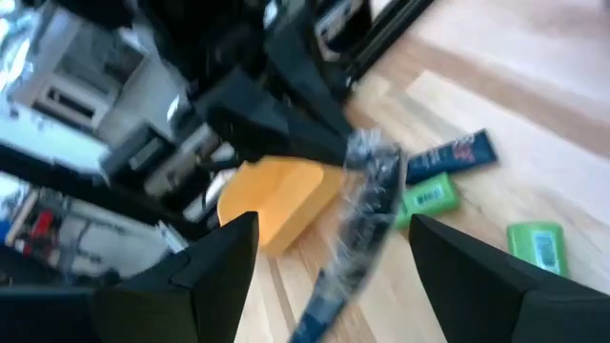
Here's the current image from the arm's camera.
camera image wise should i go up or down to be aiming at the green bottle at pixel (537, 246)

down

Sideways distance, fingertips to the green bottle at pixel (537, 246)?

right: 169 mm

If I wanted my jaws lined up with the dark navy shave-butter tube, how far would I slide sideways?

right: 163 mm

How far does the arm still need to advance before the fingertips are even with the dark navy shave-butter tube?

about 224 mm

